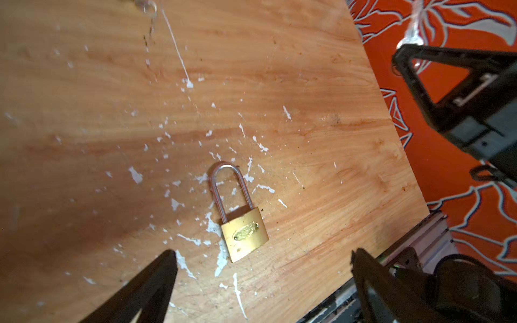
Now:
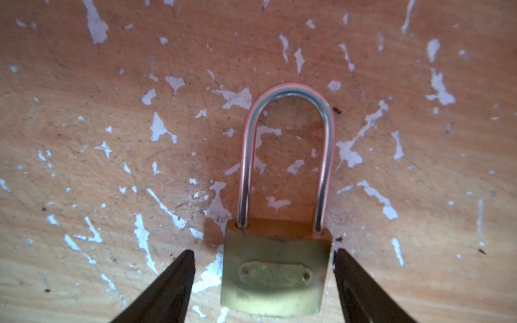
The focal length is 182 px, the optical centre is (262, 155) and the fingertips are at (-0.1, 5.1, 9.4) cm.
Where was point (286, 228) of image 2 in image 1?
[241, 214]
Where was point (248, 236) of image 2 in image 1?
[230, 222]
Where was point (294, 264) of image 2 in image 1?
[250, 223]
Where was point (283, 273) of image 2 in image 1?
[248, 228]
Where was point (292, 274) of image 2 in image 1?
[251, 227]
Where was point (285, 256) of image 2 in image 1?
[246, 221]
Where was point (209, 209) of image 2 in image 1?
[208, 227]
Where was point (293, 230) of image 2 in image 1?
[244, 213]
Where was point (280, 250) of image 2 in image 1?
[243, 219]
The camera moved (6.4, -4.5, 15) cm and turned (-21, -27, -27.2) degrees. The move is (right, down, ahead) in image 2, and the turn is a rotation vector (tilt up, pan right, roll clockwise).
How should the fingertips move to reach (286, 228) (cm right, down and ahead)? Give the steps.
Same point in image 1: (241, 214)
Lens distortion: small
Corrected for the turn = (241, 214) rotated by (21, 27, 27.2) degrees = (317, 152)
Parallax in y = 152 - 228 = -76 px
Pixels from centre = 152 - 155 = -3 px
Depth = (focal length * move down - pixels from centre * move ahead) / parallax = (182 * (-4.5) - (-3) * 15) / (-76) = (-819 - (-45)) / (-76) = -774 / (-76) = 10.2 cm
Right of the camera ≈ 1.4 cm
Down from the camera ≈ 3.8 cm
Offset = (right, down, depth) - fingertips = (1.4, 3.8, 10.2) - (-0.1, 5.1, 9.4) = (1.5, -1.3, 0.8) cm
Would the fingertips close on that exact spot? maybe
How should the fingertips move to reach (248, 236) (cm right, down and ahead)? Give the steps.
Same point in image 1: (230, 222)
Lens distortion: small
Corrected for the turn = (230, 222) rotated by (21, 27, 27.2) degrees = (304, 153)
Parallax in y = 153 - 236 = -83 px
Pixels from centre = 153 - 155 = -2 px
Depth = (focal length * move down - pixels from centre * move ahead) / parallax = (182 * (-4.5) - (-2) * 15) / (-83) = (-819 - (-30)) / (-83) = -789 / (-83) = 9.5 cm
Right of the camera ≈ -0.8 cm
Down from the camera ≈ 4.0 cm
Offset = (right, down, depth) - fingertips = (-0.8, 4.0, 9.5) - (-0.1, 5.1, 9.4) = (-0.7, -1.1, 0.1) cm
Would the fingertips close on that exact spot? maybe
